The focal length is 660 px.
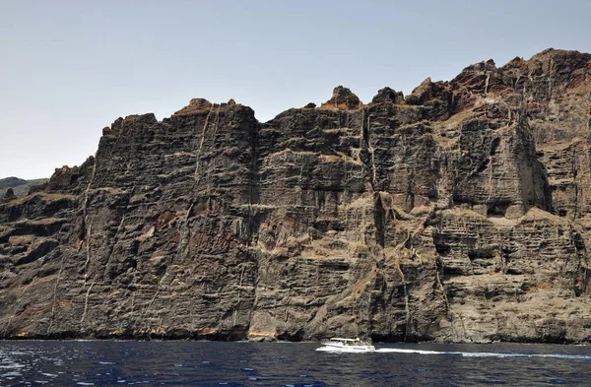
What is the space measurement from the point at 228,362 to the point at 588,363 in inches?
1377

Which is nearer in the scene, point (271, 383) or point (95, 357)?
point (271, 383)

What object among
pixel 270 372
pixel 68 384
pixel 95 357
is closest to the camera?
pixel 68 384

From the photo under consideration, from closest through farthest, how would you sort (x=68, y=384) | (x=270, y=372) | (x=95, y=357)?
(x=68, y=384) → (x=270, y=372) → (x=95, y=357)

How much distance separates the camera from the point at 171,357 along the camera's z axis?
227 feet

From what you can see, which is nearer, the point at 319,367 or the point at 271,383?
the point at 271,383

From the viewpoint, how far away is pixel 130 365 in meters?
59.8

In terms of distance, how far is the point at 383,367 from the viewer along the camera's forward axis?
60.0 m

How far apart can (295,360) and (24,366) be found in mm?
25526

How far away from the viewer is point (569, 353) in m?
78.8

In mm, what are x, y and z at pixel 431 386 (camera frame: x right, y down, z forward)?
(9580, 13558, 46250)

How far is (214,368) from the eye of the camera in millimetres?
57750

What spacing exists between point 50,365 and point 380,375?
2946 cm

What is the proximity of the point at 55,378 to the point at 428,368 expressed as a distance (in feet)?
103

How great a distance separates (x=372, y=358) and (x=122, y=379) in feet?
99.6

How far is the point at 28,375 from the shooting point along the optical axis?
5038cm

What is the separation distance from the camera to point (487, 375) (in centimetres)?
5288

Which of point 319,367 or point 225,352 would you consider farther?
point 225,352

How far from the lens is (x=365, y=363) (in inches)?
2525

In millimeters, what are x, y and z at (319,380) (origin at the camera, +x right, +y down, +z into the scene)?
(1800, 13960, 49125)

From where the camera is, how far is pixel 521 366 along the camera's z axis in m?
60.8

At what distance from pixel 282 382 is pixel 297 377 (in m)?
3.74

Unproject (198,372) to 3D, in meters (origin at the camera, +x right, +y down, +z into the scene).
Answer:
(-7.98, 14.75, 54.19)
